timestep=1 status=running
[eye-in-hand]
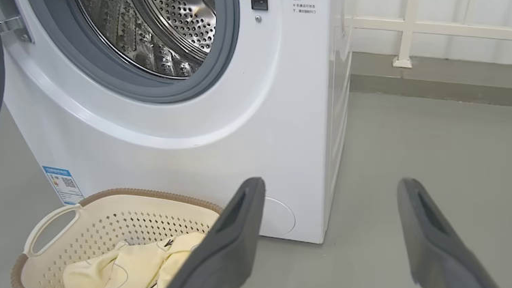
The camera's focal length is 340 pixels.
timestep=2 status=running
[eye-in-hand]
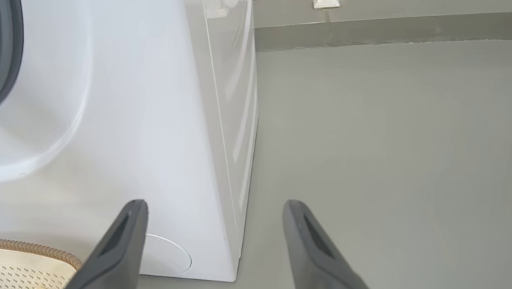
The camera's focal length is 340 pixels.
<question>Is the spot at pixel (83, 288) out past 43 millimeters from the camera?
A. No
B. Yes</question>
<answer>B. Yes</answer>
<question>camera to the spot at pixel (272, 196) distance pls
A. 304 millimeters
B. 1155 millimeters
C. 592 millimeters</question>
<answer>C. 592 millimeters</answer>
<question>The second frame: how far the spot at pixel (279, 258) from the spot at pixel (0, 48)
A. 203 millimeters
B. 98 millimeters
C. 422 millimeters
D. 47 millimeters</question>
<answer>C. 422 millimeters</answer>
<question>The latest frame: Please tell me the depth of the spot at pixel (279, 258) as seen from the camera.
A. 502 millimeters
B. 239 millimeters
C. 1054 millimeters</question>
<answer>A. 502 millimeters</answer>
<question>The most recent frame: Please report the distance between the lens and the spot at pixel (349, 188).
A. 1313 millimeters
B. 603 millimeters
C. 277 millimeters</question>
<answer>B. 603 millimeters</answer>
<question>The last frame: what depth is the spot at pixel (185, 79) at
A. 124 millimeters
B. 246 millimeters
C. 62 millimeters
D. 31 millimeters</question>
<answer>B. 246 millimeters</answer>
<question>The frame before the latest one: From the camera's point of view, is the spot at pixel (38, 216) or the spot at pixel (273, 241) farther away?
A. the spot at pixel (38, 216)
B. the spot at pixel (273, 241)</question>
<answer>A. the spot at pixel (38, 216)</answer>
